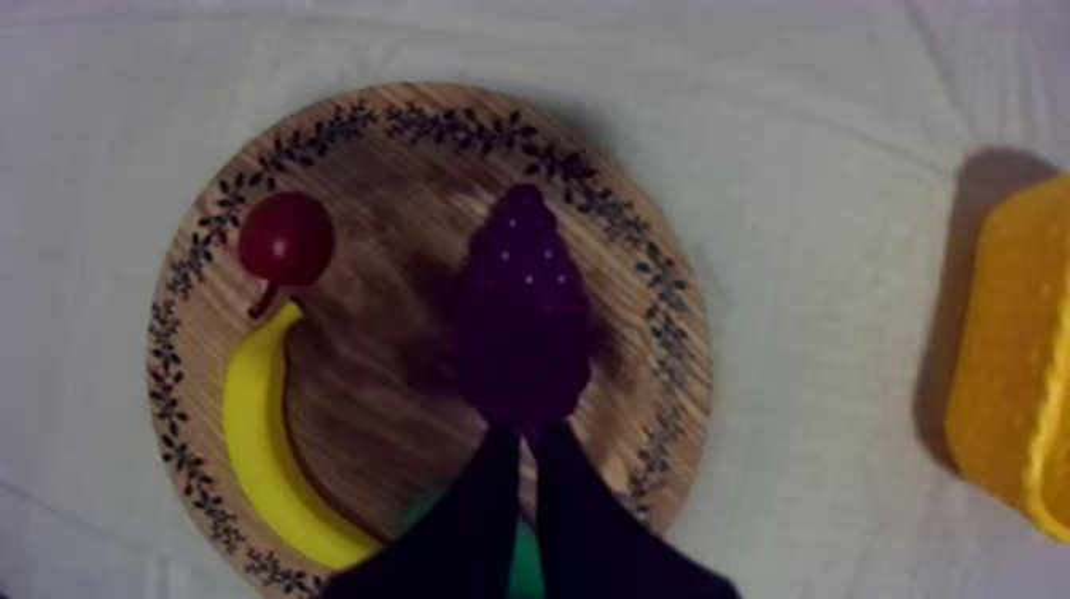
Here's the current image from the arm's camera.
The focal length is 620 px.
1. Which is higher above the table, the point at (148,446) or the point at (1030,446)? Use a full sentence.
The one that's higher is the point at (1030,446).
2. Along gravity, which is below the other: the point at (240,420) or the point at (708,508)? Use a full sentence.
The one that's lower is the point at (708,508).
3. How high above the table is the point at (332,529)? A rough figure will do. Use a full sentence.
The point at (332,529) is 3 centimeters above the table.
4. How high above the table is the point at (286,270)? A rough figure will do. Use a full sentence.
Relative to the table, the height of the point at (286,270) is 4 centimeters.
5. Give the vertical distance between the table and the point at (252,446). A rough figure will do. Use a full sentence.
Measured up from the table, the point at (252,446) is at 3 centimeters.
